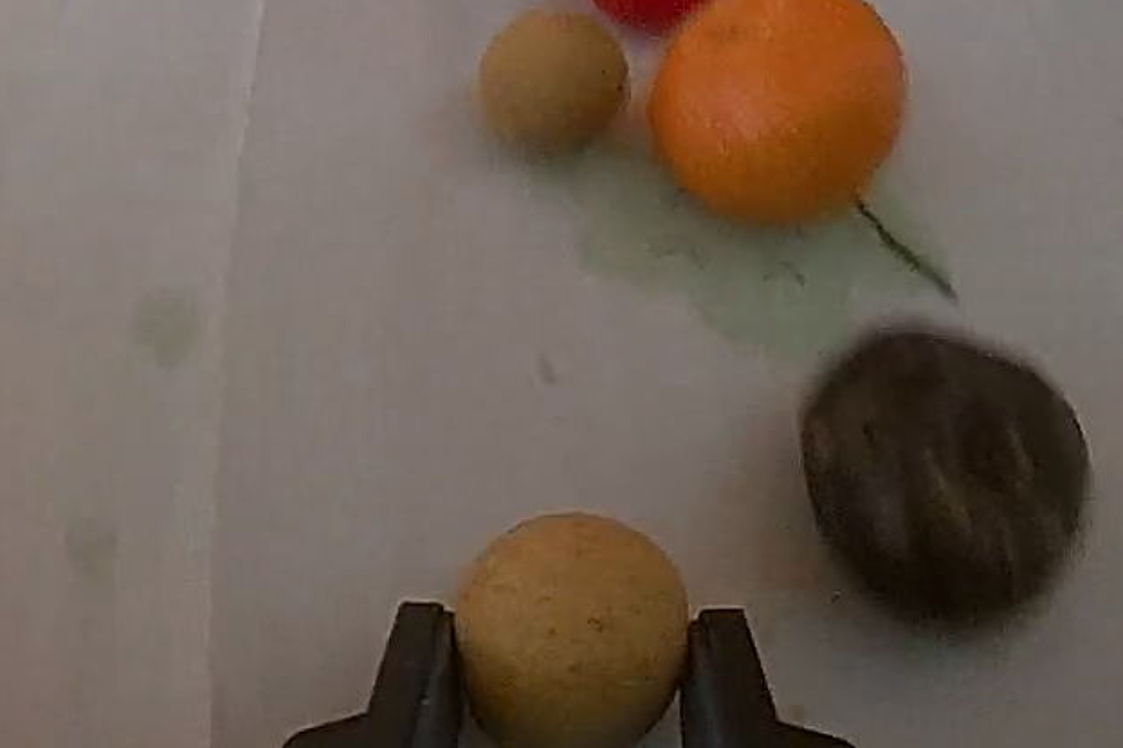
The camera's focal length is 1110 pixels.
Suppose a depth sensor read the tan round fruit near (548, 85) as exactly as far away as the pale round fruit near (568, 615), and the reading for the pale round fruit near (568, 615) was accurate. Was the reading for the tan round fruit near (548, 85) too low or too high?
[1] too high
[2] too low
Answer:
[2]
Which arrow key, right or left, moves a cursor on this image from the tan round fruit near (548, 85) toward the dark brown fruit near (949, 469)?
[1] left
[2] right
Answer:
[2]
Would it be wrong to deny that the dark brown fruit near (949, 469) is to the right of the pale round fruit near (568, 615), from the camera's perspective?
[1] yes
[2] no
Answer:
[1]
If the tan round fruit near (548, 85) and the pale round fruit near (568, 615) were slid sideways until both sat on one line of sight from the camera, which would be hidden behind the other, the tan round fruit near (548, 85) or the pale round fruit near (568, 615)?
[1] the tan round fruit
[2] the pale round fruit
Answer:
[1]
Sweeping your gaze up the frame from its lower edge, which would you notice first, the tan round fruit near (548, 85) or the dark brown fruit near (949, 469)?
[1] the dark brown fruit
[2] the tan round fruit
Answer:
[1]
